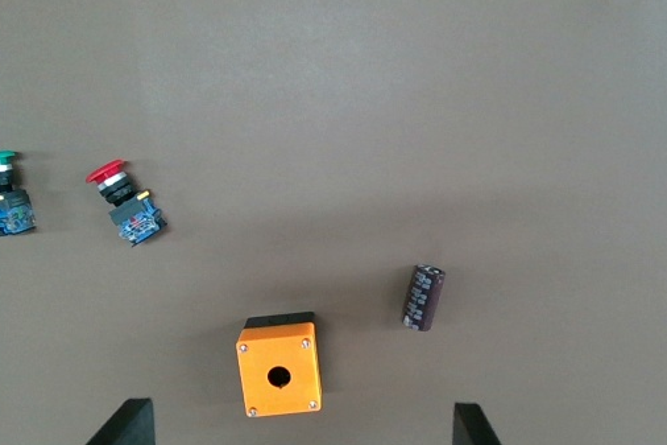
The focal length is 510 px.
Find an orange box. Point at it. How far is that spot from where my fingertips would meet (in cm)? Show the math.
Where the fingertips would meet: at (308, 415), depth: about 16.4 cm
Orange box: at (276, 346), depth: about 47.4 cm
Ahead = object depth - fingertip depth = 47.4 - 16.4 = 31.0 cm
Right of the fingertips: about -5.0 cm
Down from the fingertips: about 4.9 cm
Distance = sqrt(ahead^2 + right^2 + down^2) = sqrt(31.0^2 + (-5.0)^2 + 4.9^2) = 31.8 cm
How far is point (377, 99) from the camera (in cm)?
49.0
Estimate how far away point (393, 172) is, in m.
0.51
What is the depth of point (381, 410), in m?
0.56
